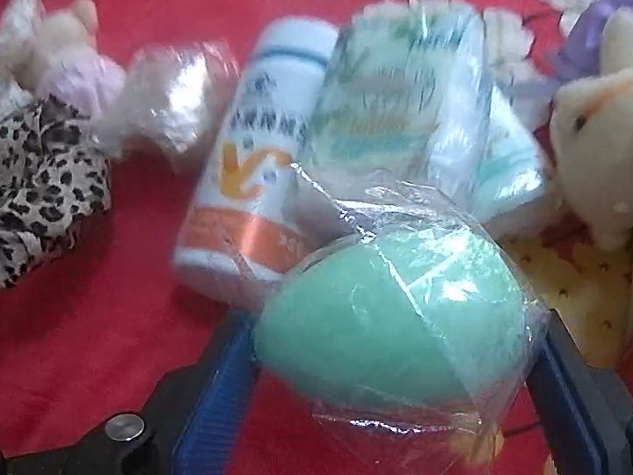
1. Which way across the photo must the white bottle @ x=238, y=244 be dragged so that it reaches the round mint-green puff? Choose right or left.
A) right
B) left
A)
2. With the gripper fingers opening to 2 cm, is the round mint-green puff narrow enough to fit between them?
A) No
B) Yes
A)
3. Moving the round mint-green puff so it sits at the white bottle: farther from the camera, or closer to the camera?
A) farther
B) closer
A)
